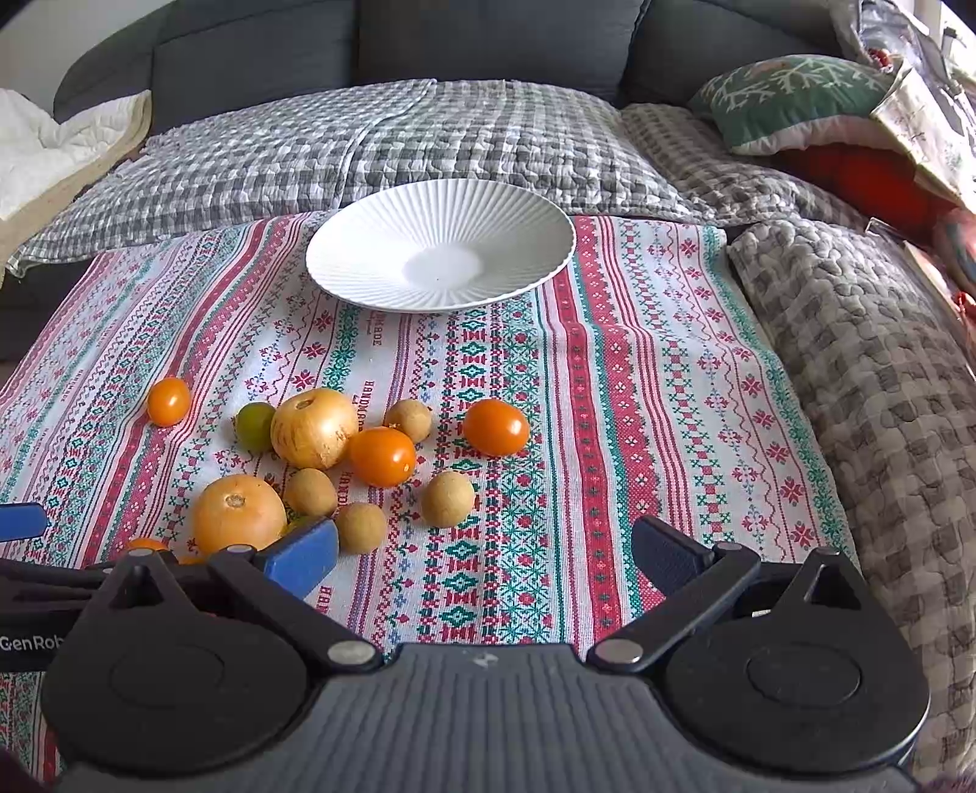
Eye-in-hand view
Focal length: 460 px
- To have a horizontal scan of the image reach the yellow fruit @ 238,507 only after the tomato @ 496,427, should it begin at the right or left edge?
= right
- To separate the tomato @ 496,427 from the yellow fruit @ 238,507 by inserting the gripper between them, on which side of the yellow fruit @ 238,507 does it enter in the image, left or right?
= right
